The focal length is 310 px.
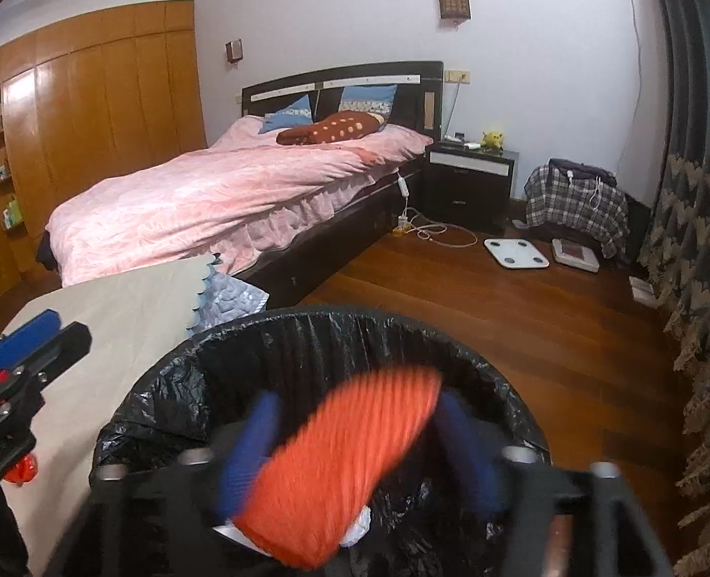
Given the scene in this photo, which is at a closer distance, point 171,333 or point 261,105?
point 171,333

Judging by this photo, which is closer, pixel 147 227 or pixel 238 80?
pixel 147 227

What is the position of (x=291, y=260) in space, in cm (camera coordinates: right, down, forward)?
(-22.4, -10.1, 109.0)

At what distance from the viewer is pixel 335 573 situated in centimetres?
19.3

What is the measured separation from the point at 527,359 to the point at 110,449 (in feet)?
3.519

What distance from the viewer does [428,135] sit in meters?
1.879

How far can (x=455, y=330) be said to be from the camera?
1047 millimetres

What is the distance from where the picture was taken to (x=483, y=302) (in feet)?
3.848

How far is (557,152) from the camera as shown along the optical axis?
1509 millimetres

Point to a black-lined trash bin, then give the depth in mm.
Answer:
(306, 332), 318 mm

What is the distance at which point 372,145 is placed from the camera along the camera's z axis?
4.798 ft

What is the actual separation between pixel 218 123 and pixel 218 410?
3692mm

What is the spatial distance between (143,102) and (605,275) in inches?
167.19

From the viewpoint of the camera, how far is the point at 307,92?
2184 millimetres

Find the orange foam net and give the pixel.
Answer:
[336,469]

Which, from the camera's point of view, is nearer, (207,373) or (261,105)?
(207,373)

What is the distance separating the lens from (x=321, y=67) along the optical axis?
2064mm

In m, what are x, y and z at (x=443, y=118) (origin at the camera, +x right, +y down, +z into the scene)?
(0.581, -1.147, 1.819)

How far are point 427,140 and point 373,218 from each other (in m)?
0.773

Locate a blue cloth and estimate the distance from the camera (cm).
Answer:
[229, 298], 54.1 cm
